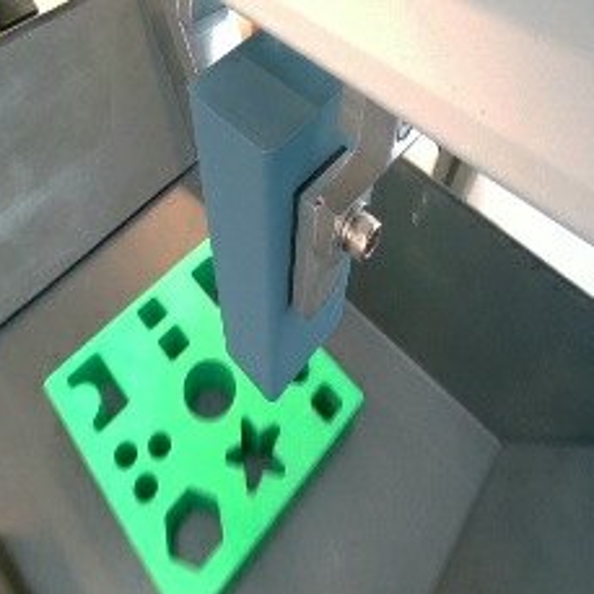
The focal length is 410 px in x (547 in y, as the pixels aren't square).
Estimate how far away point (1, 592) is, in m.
0.317
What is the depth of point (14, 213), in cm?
48.6
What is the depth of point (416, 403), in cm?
46.0
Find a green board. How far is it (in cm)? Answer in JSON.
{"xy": [190, 460], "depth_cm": 37.4}
